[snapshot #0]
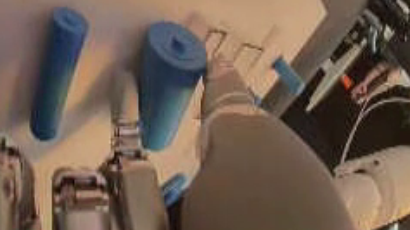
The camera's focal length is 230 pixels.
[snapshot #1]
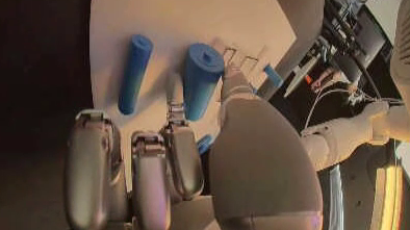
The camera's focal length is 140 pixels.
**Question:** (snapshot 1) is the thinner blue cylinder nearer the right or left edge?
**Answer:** left

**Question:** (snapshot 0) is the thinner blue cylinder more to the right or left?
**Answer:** left

